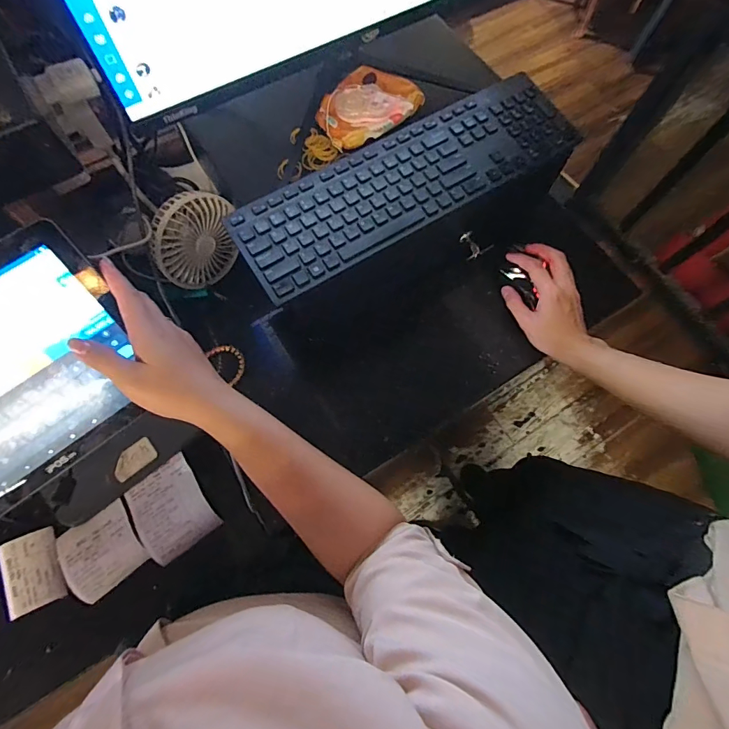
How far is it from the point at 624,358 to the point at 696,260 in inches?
54.45

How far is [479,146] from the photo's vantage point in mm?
492

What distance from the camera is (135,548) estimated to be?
1.495 ft

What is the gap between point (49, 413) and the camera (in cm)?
33.9

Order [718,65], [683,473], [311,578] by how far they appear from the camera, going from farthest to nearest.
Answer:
[683,473]
[718,65]
[311,578]

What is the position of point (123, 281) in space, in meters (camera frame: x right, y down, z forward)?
(-0.200, -0.069, 0.337)

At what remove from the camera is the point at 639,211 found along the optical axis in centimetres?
137.8

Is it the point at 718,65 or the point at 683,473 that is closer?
the point at 718,65

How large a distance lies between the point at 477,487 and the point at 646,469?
0.564 meters

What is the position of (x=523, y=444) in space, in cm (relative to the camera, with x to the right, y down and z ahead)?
(53.8, 27.1, 137.4)

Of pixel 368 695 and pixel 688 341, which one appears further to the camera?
pixel 688 341

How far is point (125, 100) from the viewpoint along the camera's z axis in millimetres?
356

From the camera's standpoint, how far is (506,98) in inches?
20.22

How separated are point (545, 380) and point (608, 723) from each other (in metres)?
1.196

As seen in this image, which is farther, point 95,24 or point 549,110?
point 549,110

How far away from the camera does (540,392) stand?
142.5 cm

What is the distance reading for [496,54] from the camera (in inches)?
85.22

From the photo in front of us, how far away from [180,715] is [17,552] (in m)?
0.375

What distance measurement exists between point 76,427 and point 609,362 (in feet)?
1.828

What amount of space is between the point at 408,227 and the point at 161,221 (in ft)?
0.937

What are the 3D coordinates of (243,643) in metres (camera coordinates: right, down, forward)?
(-0.069, 0.158, 0.230)

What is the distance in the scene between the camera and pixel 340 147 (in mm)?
498

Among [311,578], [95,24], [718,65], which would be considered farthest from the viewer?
[718,65]
